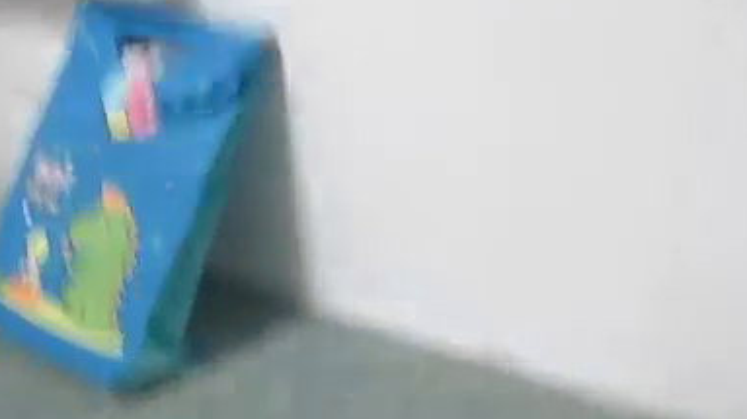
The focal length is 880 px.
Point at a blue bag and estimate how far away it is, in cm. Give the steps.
Pixel: (96, 254)
Opposite edges: (63, 364), (170, 9)
Span in pixels = √((170 - 63)² + (364 - 9)²) = 371 px
Physical span ≈ 26.9 cm
Depth = focal length × physical span / span in pixels = 880 × 26.9 / 371 = 63.8 cm
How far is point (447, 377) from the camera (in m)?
0.60
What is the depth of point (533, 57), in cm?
48.6
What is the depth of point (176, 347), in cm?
61.7
